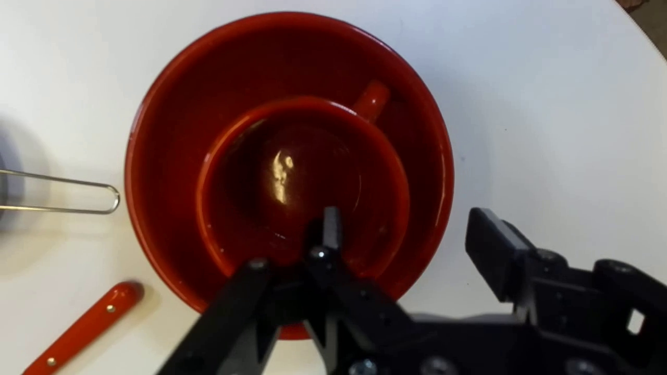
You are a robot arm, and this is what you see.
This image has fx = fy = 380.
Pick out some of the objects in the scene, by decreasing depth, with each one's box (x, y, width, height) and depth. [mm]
red mug: [196, 81, 214, 197]; 228 mm
red bowl: [125, 12, 329, 300]; 200 mm

